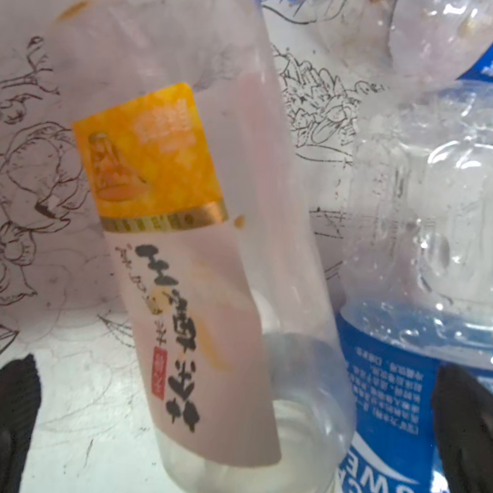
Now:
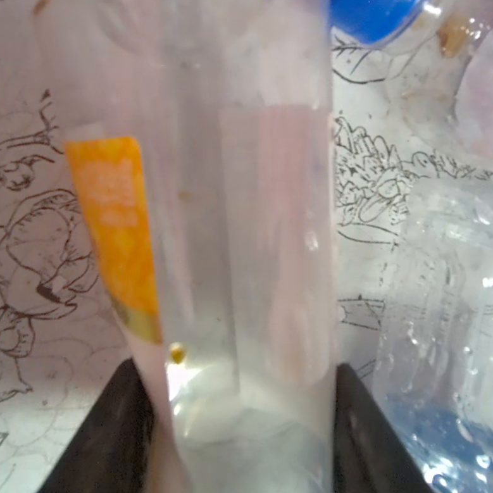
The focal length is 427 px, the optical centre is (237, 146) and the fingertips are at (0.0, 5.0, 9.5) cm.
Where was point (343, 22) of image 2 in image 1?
out of view
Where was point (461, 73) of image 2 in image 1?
[391, 13]
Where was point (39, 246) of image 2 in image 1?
[34, 170]
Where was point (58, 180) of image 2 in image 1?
[46, 114]
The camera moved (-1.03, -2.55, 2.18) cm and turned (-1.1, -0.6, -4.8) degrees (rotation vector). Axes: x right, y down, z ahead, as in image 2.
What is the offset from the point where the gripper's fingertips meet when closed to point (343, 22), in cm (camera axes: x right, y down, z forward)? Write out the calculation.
Match in image 1: out of view, so can't triangulate
Depth ≈ 10.6 cm
Right of the camera ≈ 2.6 cm
Down from the camera ≈ -2.9 cm
Offset = (right, down, depth) - fingertips = (2.6, -2.9, 10.6) - (0.0, 5.0, 9.5) = (2.6, -7.9, 1.1) cm
Would the fingertips close on that exact spot? no
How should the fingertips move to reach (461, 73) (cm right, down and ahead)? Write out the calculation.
Match in image 1: (391, 13)
Lens distortion: small, but non-square pixels can throw off triangulation
Depth ≈ 10.7 cm
Right of the camera = (x - centre x) × depth / focal length = (461 - 237) × 10.7 / 427 = 5.6 cm
Down from the camera = (y - centre y) × depth / focal length = (73 - 146) × 10.7 / 427 = -1.8 cm
Offset = (right, down, depth) - fingertips = (5.6, -1.8, 10.7) - (0.0, 5.0, 9.5) = (5.6, -6.8, 1.2) cm
Would the fingertips close on that exact spot? no
